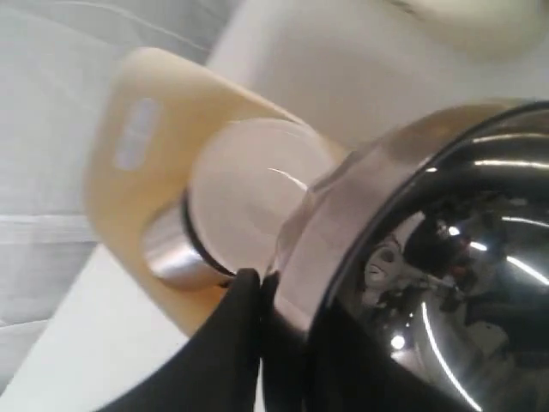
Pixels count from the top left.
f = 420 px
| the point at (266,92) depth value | 0.476 metres |
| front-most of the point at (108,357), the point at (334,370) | the point at (334,370) |
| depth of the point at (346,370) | 0.070 metres |
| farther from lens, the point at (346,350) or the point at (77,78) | the point at (77,78) |
